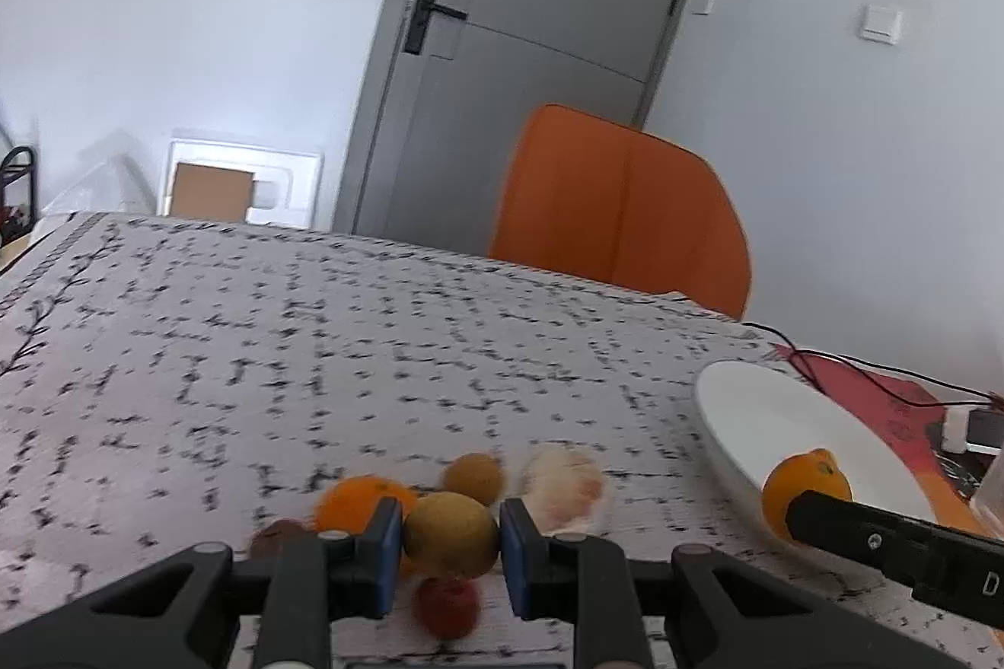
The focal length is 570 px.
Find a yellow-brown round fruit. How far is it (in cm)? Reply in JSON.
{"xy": [451, 533], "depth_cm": 12.9}
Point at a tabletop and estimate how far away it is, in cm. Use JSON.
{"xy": [232, 387], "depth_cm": 26.4}
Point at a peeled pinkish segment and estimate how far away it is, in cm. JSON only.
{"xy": [567, 498], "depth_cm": 24.3}
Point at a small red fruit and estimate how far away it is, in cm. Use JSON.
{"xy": [447, 610], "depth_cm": 18.2}
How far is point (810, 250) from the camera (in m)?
1.012
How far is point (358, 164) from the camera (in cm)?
156.7
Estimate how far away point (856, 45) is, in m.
0.819
